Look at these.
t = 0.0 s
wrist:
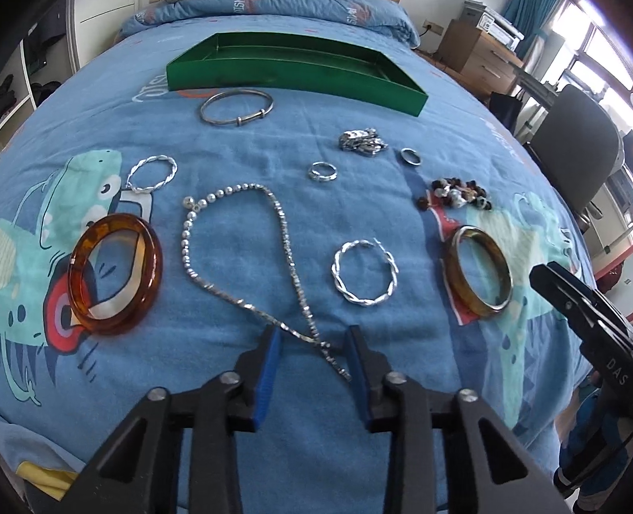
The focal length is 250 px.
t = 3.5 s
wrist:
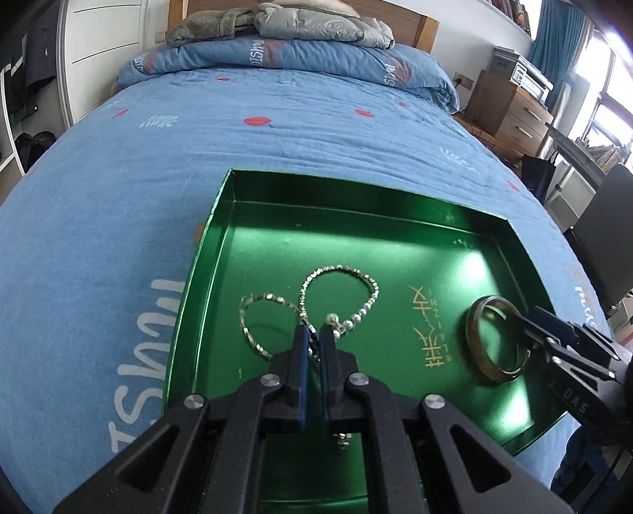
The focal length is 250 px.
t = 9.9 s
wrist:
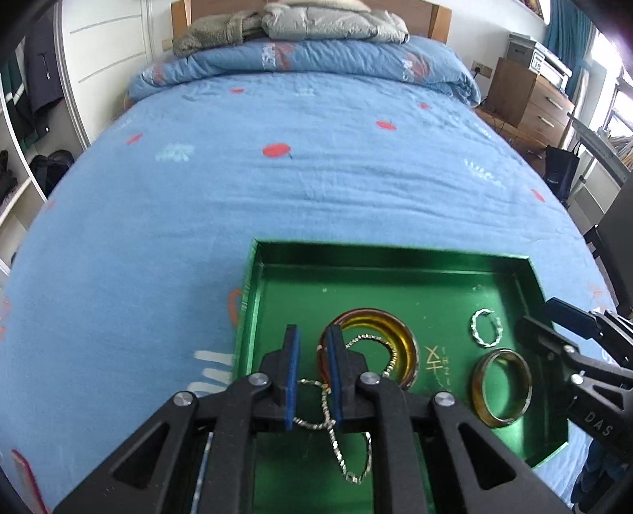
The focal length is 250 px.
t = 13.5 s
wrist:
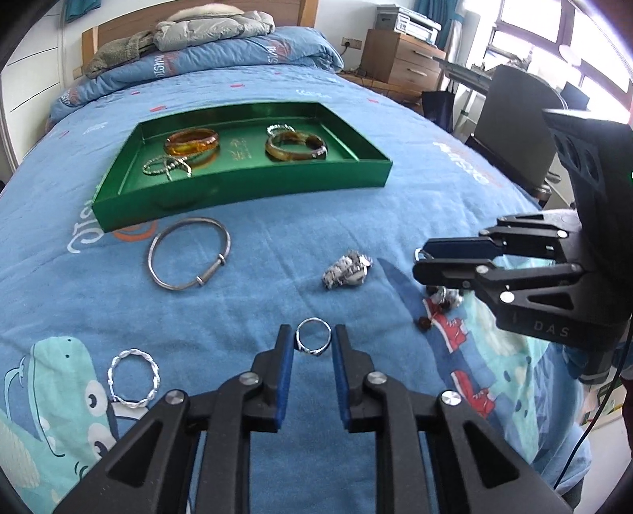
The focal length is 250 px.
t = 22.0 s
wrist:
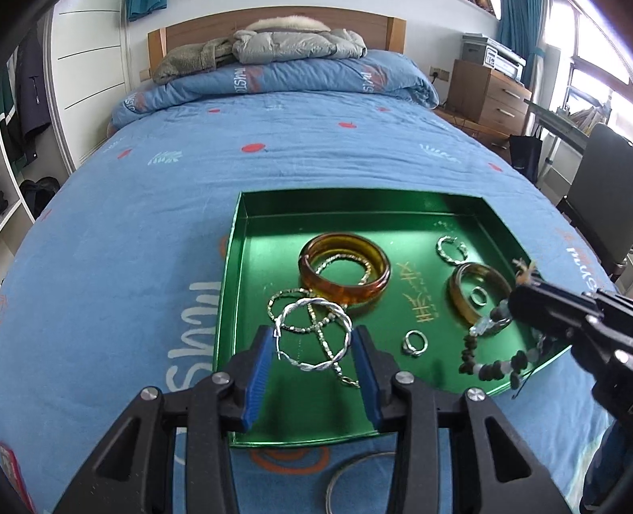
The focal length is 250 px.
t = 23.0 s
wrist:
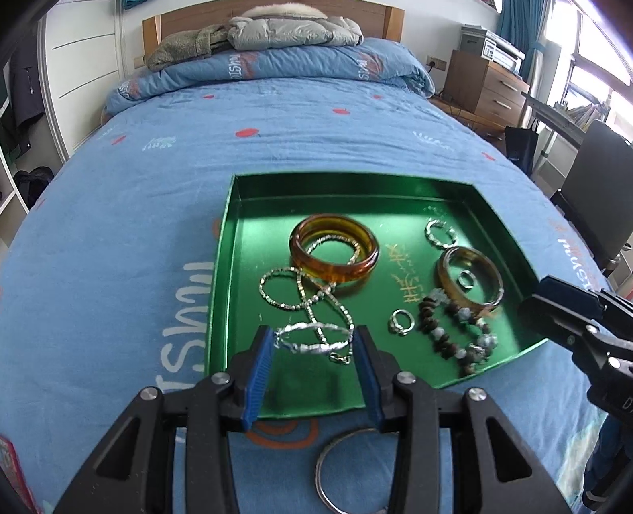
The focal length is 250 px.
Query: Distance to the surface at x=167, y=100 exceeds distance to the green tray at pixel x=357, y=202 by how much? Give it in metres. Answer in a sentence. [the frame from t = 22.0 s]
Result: The surface at x=167, y=100 is more remote from the camera than the green tray at pixel x=357, y=202 by 0.498 meters.
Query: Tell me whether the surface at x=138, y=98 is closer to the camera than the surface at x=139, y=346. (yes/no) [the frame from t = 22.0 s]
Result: no
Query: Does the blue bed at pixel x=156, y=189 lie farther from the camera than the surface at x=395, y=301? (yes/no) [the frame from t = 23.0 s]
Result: yes
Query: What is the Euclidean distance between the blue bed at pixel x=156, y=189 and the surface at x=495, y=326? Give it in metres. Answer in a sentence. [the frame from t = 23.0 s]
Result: Taking depth into account, the blue bed at pixel x=156, y=189 and the surface at x=495, y=326 are 0.421 meters apart.
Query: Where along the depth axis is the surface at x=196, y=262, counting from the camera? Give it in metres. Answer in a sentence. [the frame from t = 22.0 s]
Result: The depth of the surface at x=196, y=262 is 0.211 meters.
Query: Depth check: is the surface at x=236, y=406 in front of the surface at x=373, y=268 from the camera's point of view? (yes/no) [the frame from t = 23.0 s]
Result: yes
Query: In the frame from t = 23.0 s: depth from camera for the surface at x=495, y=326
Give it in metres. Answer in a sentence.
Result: In camera coordinates, the surface at x=495, y=326 has a depth of 0.177 meters.
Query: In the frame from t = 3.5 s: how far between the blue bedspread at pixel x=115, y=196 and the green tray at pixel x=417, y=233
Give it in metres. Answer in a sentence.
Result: In the real scene, the blue bedspread at pixel x=115, y=196 and the green tray at pixel x=417, y=233 are separated by 0.309 meters, point to point.
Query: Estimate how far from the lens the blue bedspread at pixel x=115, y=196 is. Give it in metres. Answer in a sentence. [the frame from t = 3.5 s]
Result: Looking through the camera, the blue bedspread at pixel x=115, y=196 is about 0.190 meters away.
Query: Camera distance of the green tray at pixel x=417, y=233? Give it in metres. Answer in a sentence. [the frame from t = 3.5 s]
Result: The range from the camera to the green tray at pixel x=417, y=233 is 0.217 meters.
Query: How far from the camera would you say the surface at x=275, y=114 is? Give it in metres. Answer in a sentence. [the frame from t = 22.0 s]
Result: The surface at x=275, y=114 appears at a camera distance of 0.570 meters.
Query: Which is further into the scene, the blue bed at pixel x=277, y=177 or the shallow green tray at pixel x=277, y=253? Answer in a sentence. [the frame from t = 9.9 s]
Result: Of the two, the blue bed at pixel x=277, y=177 and the shallow green tray at pixel x=277, y=253, the farther is the blue bed.
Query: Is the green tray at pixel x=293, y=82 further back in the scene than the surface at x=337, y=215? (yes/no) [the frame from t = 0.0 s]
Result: yes
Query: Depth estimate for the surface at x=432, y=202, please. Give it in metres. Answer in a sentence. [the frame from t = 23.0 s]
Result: As far as I can tell, the surface at x=432, y=202 is 0.283 meters from the camera.
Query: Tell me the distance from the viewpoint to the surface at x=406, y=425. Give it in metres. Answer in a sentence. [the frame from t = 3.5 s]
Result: From where the picture was taken, the surface at x=406, y=425 is about 0.058 meters away.
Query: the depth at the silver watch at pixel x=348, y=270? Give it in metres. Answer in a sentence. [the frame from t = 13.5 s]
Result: The range from the camera to the silver watch at pixel x=348, y=270 is 0.172 meters.
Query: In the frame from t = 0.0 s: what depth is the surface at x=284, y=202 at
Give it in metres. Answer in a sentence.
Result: As far as I can tell, the surface at x=284, y=202 is 0.151 meters from the camera.
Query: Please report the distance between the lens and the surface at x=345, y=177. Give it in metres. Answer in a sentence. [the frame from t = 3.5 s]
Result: The range from the camera to the surface at x=345, y=177 is 0.262 meters.
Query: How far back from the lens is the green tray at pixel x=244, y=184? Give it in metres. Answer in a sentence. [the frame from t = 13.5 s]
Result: The camera sees the green tray at pixel x=244, y=184 at a depth of 0.201 meters.
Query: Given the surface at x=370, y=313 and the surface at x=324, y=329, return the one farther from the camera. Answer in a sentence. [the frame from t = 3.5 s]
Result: Measured from the camera, the farther of the surface at x=370, y=313 and the surface at x=324, y=329 is the surface at x=370, y=313.
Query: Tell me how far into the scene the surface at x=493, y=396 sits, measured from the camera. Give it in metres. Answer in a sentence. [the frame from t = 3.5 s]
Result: The camera is separated from the surface at x=493, y=396 by 0.126 meters.
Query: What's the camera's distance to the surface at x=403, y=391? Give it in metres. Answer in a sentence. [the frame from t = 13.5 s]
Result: Along the camera's viewing axis, the surface at x=403, y=391 is 0.070 meters out.
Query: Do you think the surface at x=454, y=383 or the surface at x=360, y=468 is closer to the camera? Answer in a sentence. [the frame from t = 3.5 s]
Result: Of the surface at x=454, y=383 and the surface at x=360, y=468, the one in front from the camera's view is the surface at x=360, y=468.
